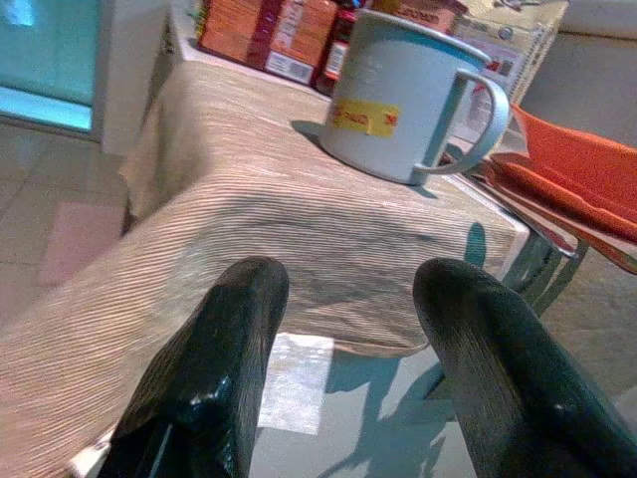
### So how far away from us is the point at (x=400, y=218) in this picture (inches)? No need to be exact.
8

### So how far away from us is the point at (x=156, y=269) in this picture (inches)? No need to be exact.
6

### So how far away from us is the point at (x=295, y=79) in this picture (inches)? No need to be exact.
23

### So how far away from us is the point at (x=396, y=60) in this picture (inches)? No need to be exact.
9

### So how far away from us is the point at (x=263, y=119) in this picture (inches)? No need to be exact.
11

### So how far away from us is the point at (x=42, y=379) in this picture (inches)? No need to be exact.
6

